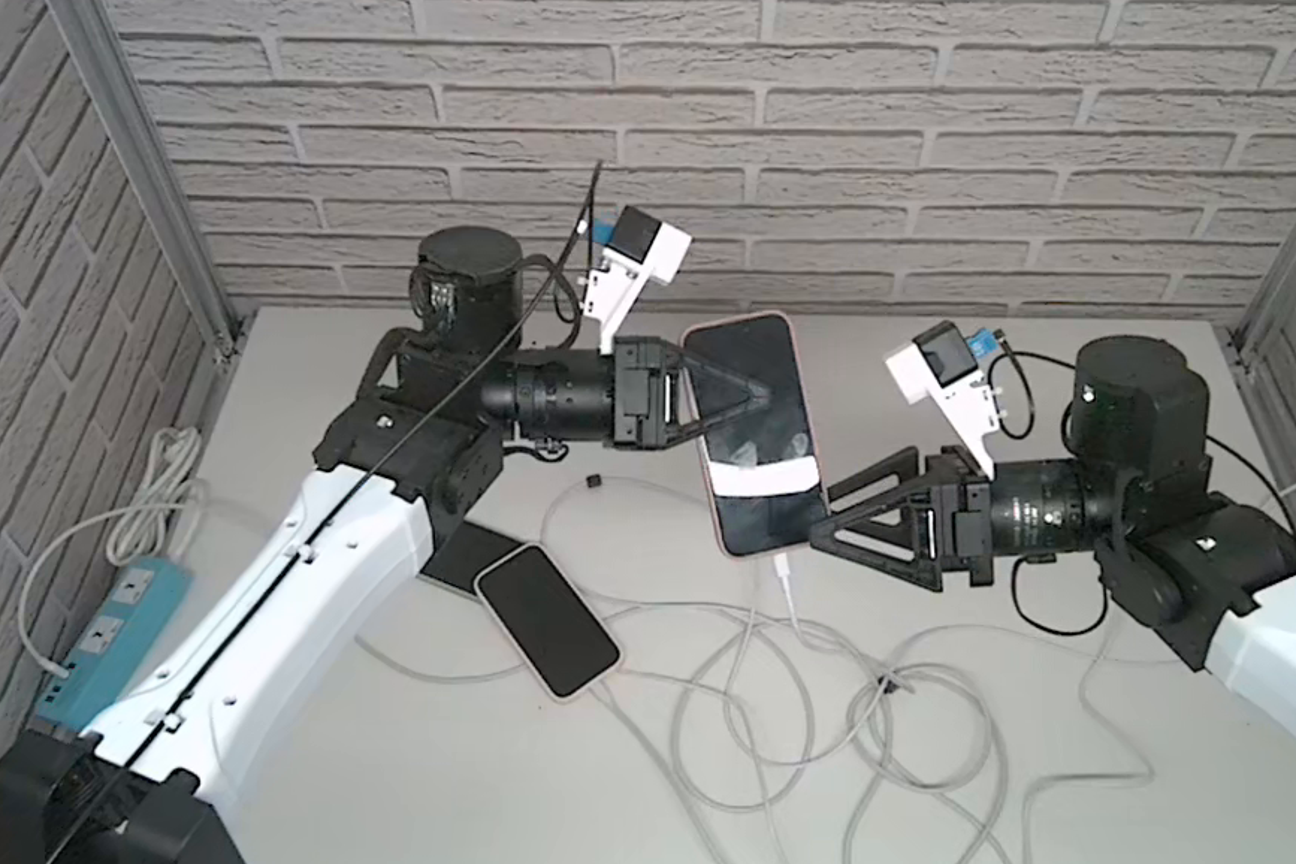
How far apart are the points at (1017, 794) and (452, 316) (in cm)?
63.0
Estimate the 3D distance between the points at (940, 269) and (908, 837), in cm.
61.8
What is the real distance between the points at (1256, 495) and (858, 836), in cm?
55.3
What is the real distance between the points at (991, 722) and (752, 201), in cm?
56.5
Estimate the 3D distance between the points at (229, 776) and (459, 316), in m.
0.249
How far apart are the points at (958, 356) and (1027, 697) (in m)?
0.446
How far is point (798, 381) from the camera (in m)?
0.676
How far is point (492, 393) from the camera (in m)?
0.629
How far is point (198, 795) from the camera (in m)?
0.431
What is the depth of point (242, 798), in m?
0.458
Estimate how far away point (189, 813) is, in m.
0.416
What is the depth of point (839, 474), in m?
0.689
